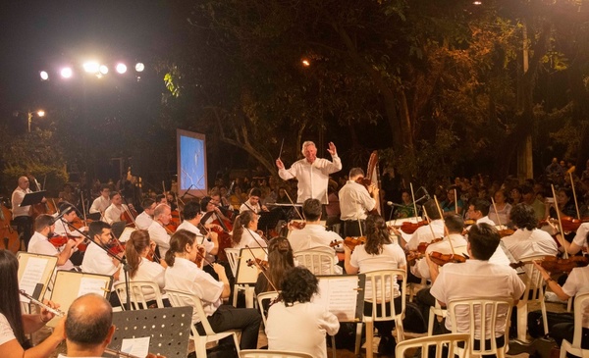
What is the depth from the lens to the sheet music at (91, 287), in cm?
536.5
